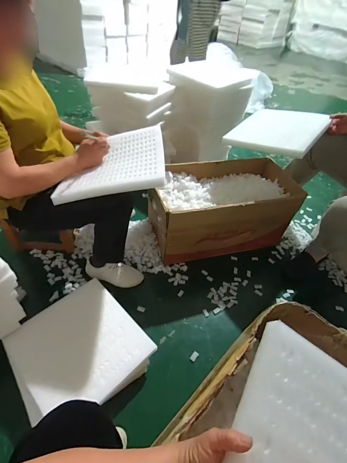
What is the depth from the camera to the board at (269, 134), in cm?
109.9
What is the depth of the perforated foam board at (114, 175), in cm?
82.6
